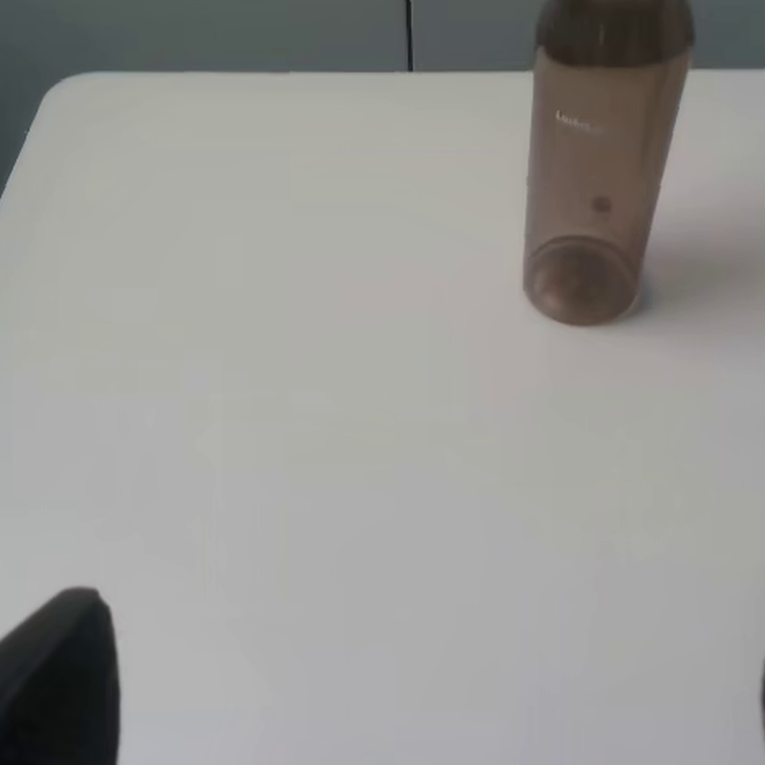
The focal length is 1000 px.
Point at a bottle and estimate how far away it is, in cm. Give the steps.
Location: (604, 147)
Opposite edges: (530, 145), (668, 152)
Size in pixels = √((668 − 530)² + (152 − 145)²) = 138 px
Real size ≈ 6.1 cm
Depth = focal length × real size / size in pixels = 1000 × 6.1 / 138 = 44.2 cm
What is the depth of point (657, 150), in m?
0.444
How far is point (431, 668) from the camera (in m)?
0.405
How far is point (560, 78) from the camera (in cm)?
41.5
